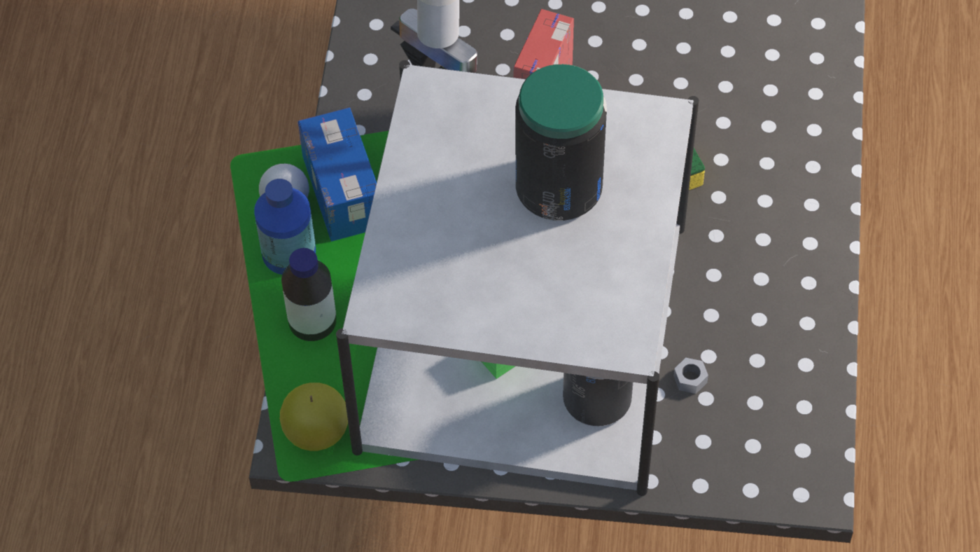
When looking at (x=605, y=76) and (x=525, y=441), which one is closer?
(x=525, y=441)

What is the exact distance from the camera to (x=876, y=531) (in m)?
3.163

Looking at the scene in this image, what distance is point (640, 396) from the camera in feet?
7.891

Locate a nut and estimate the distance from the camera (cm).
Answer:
(694, 368), 243.3 cm

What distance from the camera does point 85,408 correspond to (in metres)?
3.285

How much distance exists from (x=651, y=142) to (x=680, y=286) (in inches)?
9.79

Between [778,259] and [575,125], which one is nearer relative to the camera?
[575,125]

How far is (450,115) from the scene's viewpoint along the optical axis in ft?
7.637

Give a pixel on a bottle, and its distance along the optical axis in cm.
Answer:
(283, 223), 243.7 cm

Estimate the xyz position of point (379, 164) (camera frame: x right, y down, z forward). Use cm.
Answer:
(-12.8, -12.8, 259.3)

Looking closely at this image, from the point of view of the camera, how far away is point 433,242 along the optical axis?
224.4cm

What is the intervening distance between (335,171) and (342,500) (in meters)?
0.823

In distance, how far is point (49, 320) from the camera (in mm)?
3366

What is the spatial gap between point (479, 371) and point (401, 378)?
0.279ft

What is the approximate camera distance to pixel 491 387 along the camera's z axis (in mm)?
2413

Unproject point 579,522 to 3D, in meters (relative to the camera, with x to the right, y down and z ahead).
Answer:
(0.127, 0.349, 3.176)

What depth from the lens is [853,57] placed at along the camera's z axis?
2.669m

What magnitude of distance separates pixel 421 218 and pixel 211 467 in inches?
42.46

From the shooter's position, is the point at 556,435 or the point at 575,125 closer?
the point at 575,125
